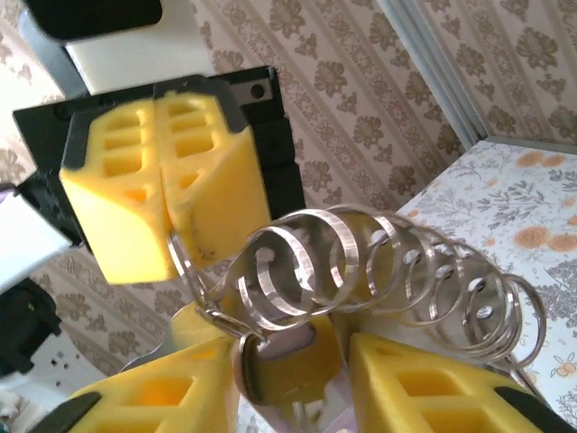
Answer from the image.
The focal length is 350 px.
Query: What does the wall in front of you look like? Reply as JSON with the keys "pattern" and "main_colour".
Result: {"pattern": "floral with diagonal bands", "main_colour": "beige"}
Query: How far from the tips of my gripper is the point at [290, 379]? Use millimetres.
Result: 8 mm
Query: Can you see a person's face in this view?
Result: No, there isn't one.
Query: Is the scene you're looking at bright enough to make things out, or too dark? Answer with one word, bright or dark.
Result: Bright
